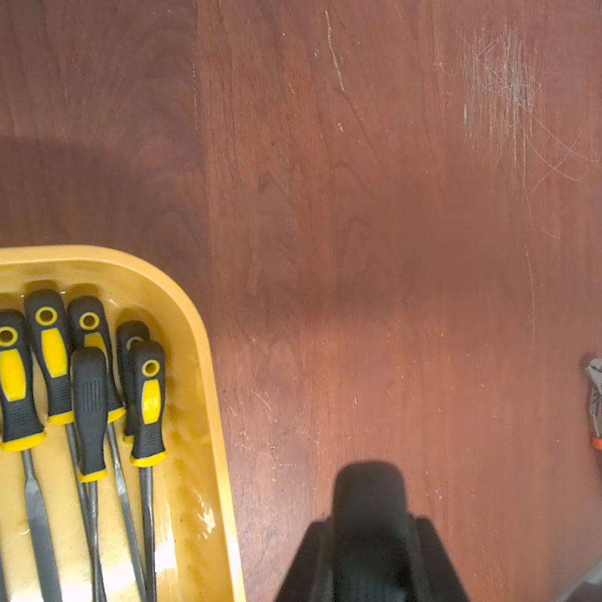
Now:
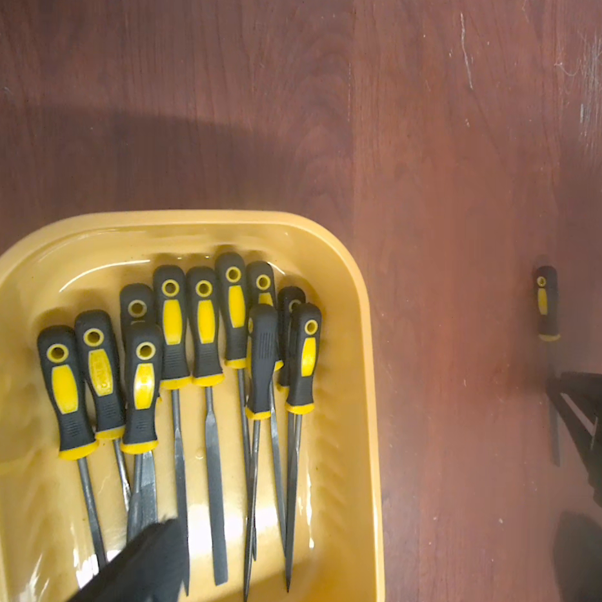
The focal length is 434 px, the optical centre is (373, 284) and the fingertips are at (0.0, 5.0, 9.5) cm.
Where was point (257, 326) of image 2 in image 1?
[77, 375]
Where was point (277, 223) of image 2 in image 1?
[86, 259]
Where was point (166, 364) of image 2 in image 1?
out of view
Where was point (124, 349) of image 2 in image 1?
out of view
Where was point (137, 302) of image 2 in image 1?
out of view
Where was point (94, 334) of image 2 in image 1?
out of view
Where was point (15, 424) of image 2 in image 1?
out of view
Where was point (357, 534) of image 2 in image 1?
[222, 593]
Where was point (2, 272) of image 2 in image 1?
out of view
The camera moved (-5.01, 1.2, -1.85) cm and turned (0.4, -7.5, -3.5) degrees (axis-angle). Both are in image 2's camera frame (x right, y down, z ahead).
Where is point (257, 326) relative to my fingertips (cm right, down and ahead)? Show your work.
In image 1: (77, 375)
Lens distortion: small
Corrected for the turn = (77, 375) rotated by (-0.4, 7.5, 3.5) degrees = (149, 356)
Shift in x = 149 − 257 = -108 px
Pixels from centre = 149 − 373 = -224 px
Depth = (focal length × move right − pixels from centre × move ahead) / shift = (434 × (-5.01) − (-224) × (-1.85)) / (-108) = (-2174.34 − 414.4) / (-108) = -2588.74 / (-108) = 24.0 cm
Right of the camera ≈ -6.4 cm
Down from the camera ≈ 2.1 cm
From the fingertips = (right, down, depth) − fingertips = (-6.4, 2.1, 24.0) − (0.0, 5.0, 9.5) = (-6.4, -2.9, 14.5) cm
Is that point where the fingertips would close? no
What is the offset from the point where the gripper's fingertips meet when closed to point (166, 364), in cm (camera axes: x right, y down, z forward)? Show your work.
In image 1: out of view, so can't triangulate
Estimated depth ≈ 23.2 cm
Right of the camera ≈ -11.1 cm
Down from the camera ≈ 4.0 cm
From the fingertips = (right, down, depth) − fingertips = (-11.1, 4.0, 23.2) − (0.0, 5.0, 9.5) = (-11.1, -1.0, 13.7) cm
Is that point where the fingertips would close? no
